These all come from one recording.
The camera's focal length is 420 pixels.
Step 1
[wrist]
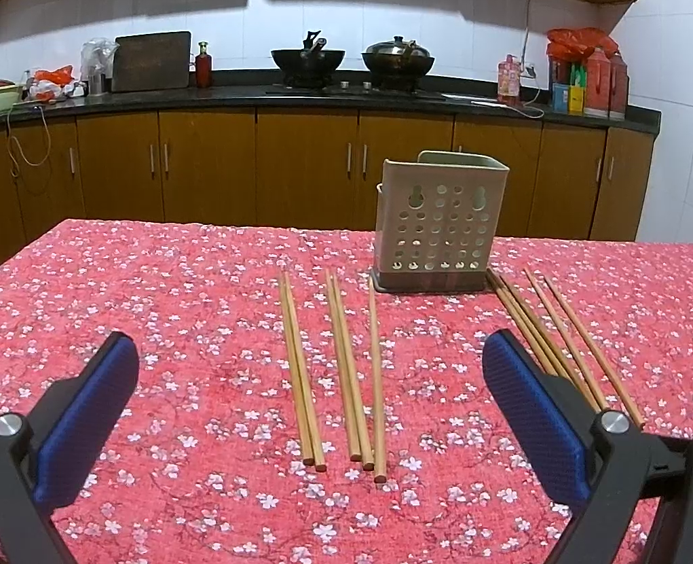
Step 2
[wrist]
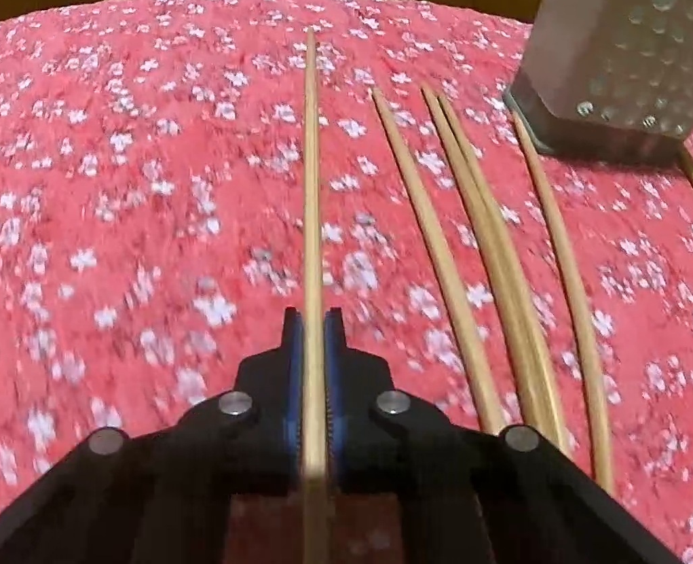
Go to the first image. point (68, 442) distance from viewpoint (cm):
6.8
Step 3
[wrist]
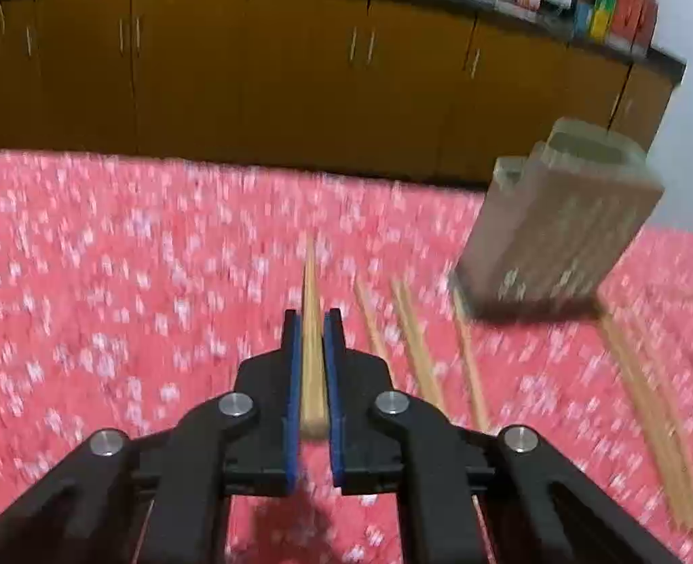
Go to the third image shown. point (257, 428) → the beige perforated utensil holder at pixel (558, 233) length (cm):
24.7
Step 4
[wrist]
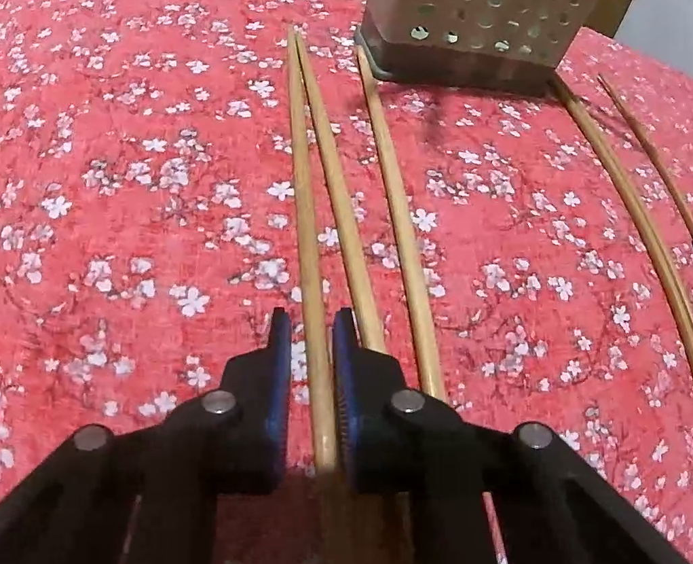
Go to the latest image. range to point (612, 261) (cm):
17.8
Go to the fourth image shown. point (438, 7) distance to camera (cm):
17.2
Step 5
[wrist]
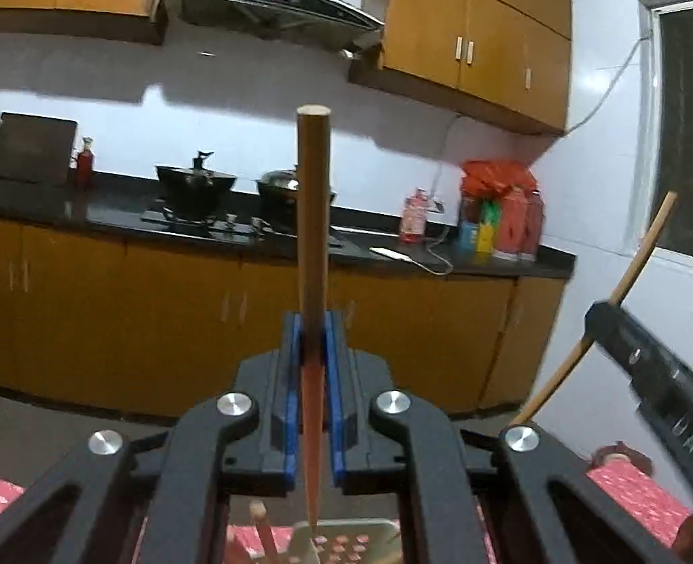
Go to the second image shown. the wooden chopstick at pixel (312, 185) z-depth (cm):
15.4
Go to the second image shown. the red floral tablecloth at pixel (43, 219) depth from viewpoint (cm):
13.8
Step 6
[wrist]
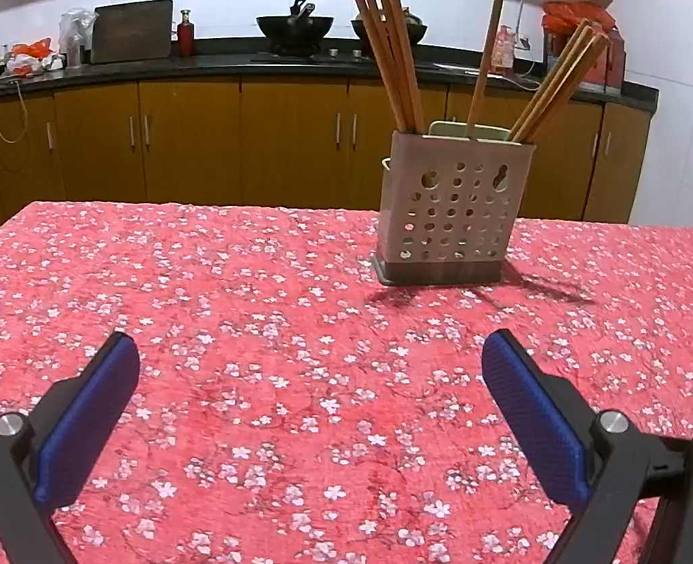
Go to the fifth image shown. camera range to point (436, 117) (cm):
203.1
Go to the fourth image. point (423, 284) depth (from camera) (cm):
14.6
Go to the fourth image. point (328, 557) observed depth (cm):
10.2
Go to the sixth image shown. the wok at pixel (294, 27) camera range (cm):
134.8
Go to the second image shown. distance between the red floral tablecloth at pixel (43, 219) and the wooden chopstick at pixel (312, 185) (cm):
11.4
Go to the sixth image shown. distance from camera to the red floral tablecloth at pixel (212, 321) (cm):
32.2
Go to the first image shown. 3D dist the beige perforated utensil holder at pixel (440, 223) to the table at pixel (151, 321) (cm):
30.4
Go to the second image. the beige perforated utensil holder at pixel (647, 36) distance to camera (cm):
12.8
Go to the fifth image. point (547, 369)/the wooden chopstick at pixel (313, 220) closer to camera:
wooden chopstick at pixel (313, 220)
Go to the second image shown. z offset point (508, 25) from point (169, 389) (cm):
15.4
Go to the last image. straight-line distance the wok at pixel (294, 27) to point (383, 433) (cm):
152.9
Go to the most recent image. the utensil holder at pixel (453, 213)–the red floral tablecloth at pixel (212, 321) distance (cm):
22.8
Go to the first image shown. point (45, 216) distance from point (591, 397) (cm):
195.1
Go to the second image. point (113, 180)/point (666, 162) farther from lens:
point (666, 162)
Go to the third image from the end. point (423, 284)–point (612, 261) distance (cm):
11.1
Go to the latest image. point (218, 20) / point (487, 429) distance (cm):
199.6
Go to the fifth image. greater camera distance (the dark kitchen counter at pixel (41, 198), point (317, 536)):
dark kitchen counter at pixel (41, 198)
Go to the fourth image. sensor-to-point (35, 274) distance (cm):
11.9
